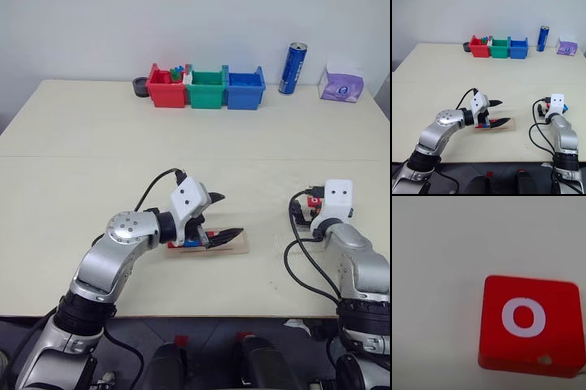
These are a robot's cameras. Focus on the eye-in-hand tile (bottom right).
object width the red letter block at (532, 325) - 3 centimeters
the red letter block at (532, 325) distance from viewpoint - 10 centimeters
